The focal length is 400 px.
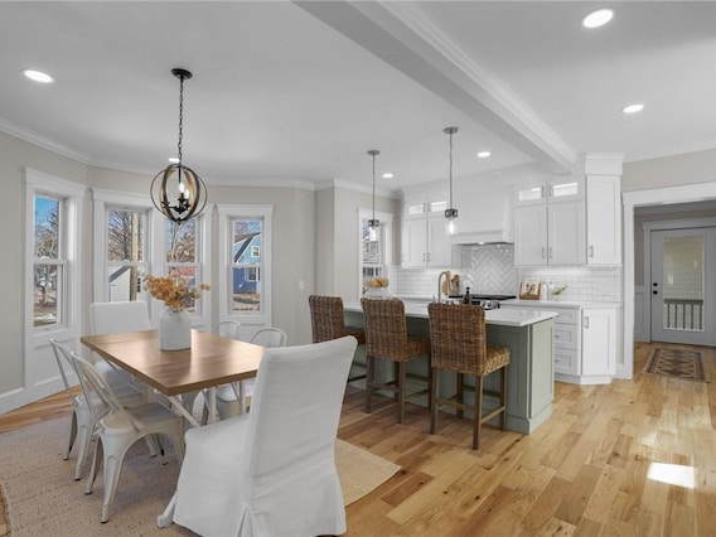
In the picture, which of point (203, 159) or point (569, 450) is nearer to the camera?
point (569, 450)

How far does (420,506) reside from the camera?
2228 mm

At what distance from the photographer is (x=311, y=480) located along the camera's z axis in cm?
187

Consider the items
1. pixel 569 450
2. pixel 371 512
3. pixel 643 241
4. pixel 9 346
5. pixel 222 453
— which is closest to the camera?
pixel 222 453

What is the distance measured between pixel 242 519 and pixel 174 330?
1.46 metres

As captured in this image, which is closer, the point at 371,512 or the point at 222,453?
the point at 222,453

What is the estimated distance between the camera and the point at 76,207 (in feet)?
15.0

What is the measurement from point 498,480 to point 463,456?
1.10 feet

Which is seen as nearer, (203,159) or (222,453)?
(222,453)

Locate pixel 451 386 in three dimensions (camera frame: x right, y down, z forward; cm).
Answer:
(84, 105, 354)

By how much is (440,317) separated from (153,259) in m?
4.03

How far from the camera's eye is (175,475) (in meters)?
2.57

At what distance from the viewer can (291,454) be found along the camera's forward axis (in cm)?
177

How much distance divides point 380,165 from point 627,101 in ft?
8.90

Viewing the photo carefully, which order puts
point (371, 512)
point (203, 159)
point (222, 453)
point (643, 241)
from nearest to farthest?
point (222, 453) < point (371, 512) < point (203, 159) < point (643, 241)

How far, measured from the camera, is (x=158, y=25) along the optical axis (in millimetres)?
2204

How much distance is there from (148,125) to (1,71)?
109cm

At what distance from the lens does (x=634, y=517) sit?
2.12 meters

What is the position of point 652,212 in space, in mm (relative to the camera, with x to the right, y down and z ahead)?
(5245, -1000, 7068)

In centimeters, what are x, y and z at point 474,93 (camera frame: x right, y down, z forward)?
(78, -117, 266)

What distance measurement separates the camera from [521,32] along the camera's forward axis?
226cm

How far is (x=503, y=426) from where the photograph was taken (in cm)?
326

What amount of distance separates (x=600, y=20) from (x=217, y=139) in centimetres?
340
